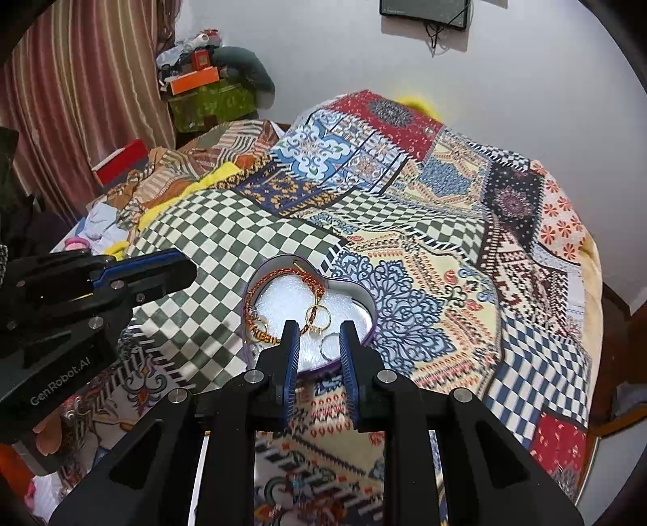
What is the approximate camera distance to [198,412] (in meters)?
0.063

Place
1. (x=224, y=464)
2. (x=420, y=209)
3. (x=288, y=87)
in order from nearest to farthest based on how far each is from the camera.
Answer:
(x=224, y=464), (x=420, y=209), (x=288, y=87)

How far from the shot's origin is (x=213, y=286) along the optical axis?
0.226m

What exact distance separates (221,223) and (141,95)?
170.6 cm

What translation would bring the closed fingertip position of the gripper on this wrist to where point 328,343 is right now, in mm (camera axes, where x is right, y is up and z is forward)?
(8, -17, 41)

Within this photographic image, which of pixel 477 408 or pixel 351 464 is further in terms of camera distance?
pixel 351 464

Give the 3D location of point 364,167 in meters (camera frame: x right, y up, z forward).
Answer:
(0.088, 0.179, 0.417)

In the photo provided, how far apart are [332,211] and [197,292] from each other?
0.605 ft

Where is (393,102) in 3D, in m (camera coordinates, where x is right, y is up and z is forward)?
(0.205, 0.431, 0.525)

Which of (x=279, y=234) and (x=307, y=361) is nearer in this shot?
(x=307, y=361)

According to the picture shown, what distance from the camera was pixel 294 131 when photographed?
1.365ft

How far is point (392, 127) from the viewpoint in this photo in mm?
481

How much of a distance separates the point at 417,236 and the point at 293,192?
0.580 ft

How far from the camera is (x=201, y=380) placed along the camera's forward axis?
0.173 meters

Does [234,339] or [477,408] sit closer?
[477,408]

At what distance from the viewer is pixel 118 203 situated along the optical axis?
61.3cm

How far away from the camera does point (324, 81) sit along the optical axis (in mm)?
1138

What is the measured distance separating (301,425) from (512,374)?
17.2 centimetres

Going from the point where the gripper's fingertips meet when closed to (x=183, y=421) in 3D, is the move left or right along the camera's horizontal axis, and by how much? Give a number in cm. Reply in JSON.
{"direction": "left", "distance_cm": 3.9}

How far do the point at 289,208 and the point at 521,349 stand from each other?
0.978 feet

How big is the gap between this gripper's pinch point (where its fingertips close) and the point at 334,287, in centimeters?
7.3

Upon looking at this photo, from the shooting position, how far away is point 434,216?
1.006ft

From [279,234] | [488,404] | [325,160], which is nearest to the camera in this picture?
[488,404]

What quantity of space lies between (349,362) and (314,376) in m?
0.078

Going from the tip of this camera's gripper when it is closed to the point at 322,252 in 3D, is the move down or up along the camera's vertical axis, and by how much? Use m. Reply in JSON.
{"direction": "up", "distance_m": 0.050}

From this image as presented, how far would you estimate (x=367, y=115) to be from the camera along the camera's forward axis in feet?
1.510

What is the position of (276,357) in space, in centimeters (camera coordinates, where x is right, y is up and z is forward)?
(-1.5, -3.4, 9.1)
